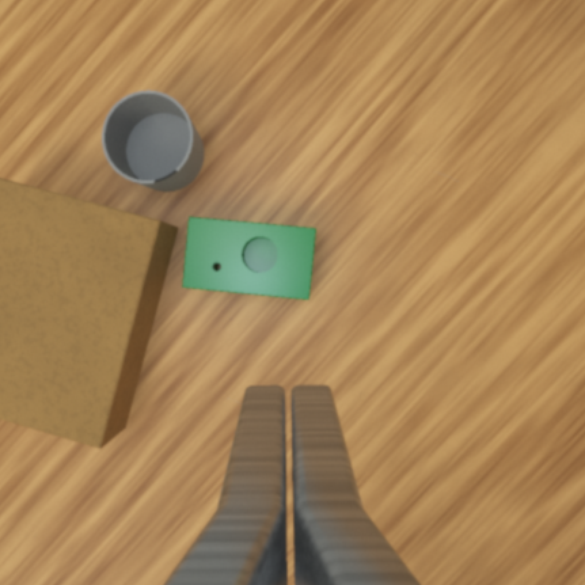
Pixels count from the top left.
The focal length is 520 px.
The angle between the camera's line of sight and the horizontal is 87 degrees.
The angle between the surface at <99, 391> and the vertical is 90 degrees.
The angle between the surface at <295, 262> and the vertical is 90 degrees.
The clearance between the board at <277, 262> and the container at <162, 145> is 1.7 cm.
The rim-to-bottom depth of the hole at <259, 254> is 0.9 cm.
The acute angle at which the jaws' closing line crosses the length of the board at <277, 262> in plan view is 6 degrees.
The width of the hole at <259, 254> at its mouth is 1.8 cm.
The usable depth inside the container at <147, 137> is 2.5 cm.
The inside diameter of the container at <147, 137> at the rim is 4.0 cm.
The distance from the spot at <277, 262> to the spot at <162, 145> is 8.4 cm.
